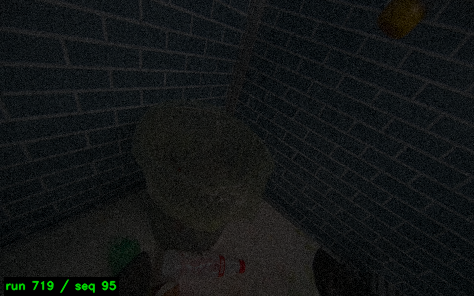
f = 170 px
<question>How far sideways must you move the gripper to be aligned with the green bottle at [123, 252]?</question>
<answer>It comes to 233mm left.</answer>
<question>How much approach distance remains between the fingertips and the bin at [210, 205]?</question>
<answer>It's 124mm.</answer>
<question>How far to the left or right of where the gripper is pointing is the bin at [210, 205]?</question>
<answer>From here, 27mm left.</answer>
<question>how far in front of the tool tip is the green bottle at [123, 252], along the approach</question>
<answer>About 183mm.</answer>
